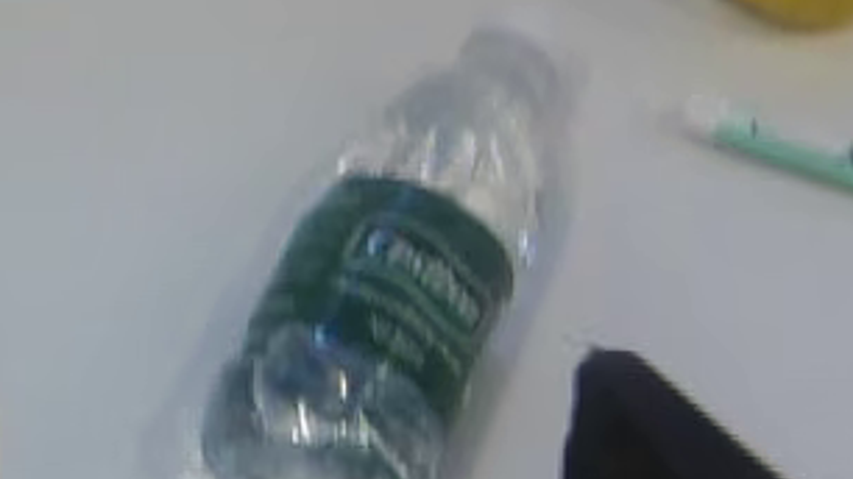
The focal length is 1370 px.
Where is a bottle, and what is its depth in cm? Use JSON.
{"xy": [333, 413], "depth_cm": 33.4}
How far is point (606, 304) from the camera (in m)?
0.414
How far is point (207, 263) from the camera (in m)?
0.433
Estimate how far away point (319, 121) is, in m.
0.471
